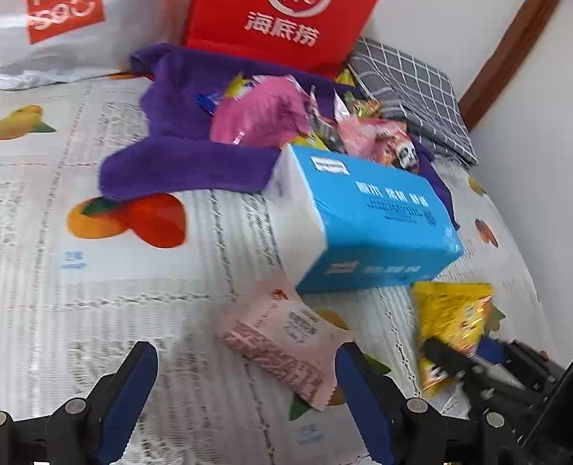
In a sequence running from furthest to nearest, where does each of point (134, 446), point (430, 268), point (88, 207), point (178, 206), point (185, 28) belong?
point (185, 28) → point (430, 268) → point (178, 206) → point (88, 207) → point (134, 446)

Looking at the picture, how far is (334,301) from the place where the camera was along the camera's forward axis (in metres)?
0.206

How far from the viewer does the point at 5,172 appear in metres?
0.152

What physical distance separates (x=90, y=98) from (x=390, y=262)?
326mm

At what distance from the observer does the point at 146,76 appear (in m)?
0.298

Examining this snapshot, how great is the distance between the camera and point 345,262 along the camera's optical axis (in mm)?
178

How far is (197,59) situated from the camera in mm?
314

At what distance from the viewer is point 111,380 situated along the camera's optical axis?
71mm

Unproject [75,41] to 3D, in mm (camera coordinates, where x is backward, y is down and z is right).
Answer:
(-209, -221, -213)

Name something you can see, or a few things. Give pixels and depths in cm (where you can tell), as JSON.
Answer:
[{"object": "pink snack packet", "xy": [281, 344], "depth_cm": 15.3}, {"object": "folded grey checked cloth", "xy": [411, 94], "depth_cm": 47.9}, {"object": "white shopping bag", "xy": [60, 7]}, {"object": "blue tissue pack", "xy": [373, 224], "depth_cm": 18.0}, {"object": "purple towel", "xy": [180, 161], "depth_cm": 19.6}]

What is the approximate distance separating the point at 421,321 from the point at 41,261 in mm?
264

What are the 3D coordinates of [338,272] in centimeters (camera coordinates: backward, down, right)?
(-18.6, 2.5, 3.4)

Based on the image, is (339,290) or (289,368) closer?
(289,368)

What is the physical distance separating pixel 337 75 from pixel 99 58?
0.338 metres

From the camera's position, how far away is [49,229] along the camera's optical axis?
148mm

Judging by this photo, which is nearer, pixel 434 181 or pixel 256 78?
pixel 256 78

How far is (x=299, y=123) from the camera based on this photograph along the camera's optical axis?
241 mm

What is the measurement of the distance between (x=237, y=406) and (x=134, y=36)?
37.3 cm
